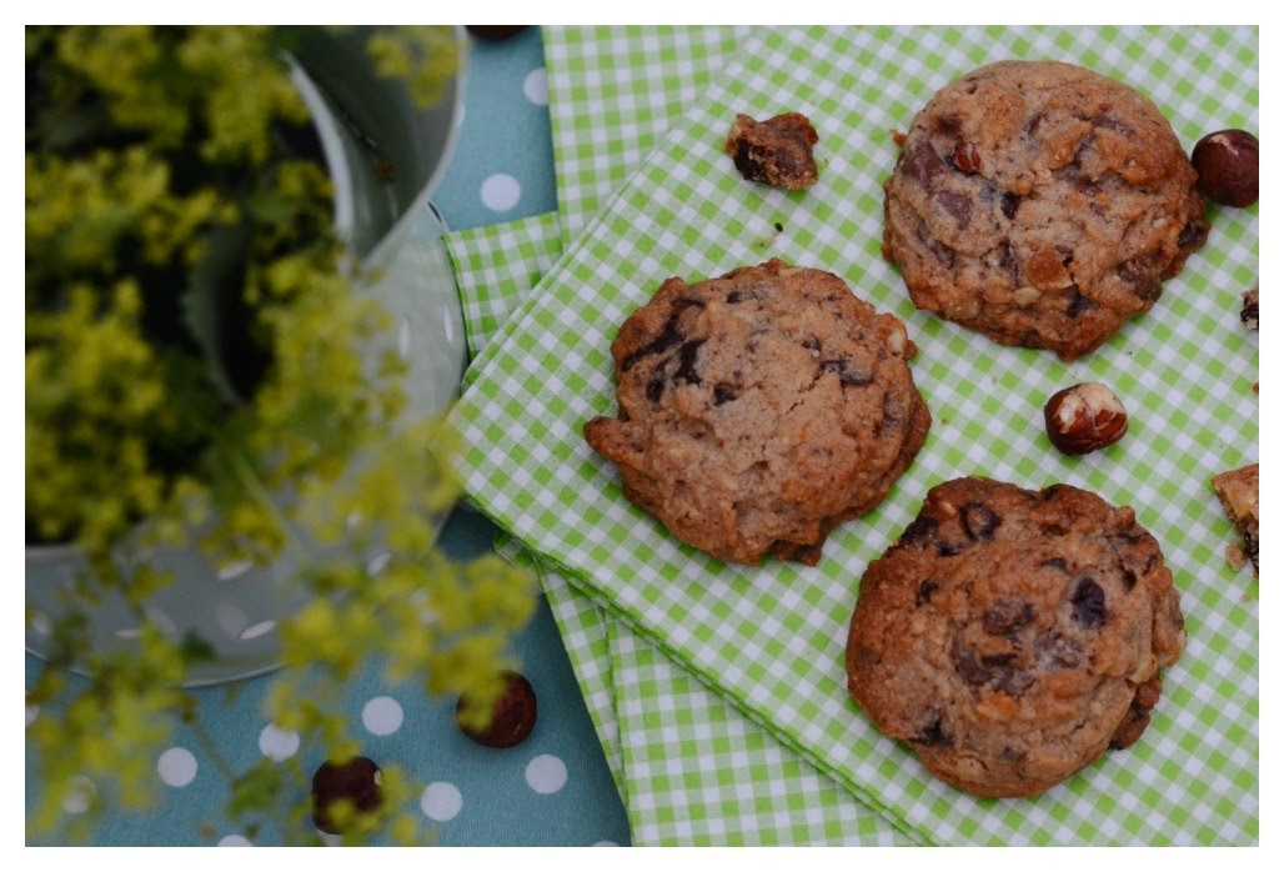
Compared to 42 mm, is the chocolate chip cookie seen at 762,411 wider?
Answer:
Yes
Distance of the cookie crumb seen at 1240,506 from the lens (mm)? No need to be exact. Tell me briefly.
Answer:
From the lens, the cookie crumb seen at 1240,506 is about 401 mm away.
